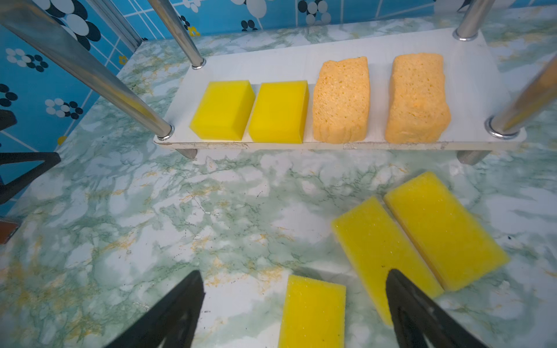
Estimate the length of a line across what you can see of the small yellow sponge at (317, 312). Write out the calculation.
True size ≈ 6.8 cm
Edge pixels: (283, 311), (344, 313)
Size in the image = √((344 − 283)² + (313 − 311)²) = 61 px
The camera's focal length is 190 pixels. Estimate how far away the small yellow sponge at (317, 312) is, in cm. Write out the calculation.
Distance = focal length × true size / size in the image = 190 × 6.8 / 61 = 21.2 cm
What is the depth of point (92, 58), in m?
0.219
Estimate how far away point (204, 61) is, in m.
0.389
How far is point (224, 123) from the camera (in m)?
0.265
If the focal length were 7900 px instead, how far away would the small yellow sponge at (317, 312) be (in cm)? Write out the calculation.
Distance = focal length × true size / size in the image = 7900 × 6.8 / 61 = 880.7 cm
